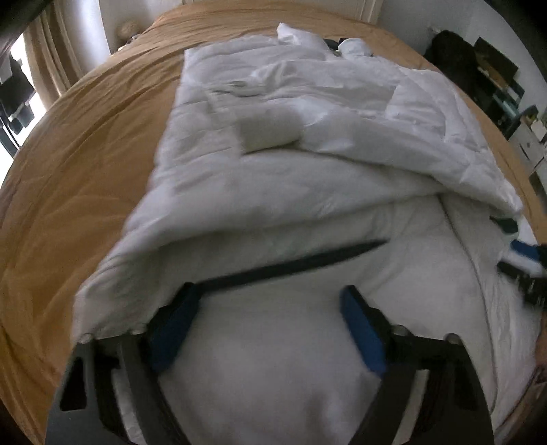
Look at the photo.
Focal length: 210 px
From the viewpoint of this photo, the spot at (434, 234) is 11.2 centimetres away.
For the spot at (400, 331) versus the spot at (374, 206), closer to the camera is the spot at (400, 331).
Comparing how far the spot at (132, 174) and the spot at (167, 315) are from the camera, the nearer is the spot at (167, 315).
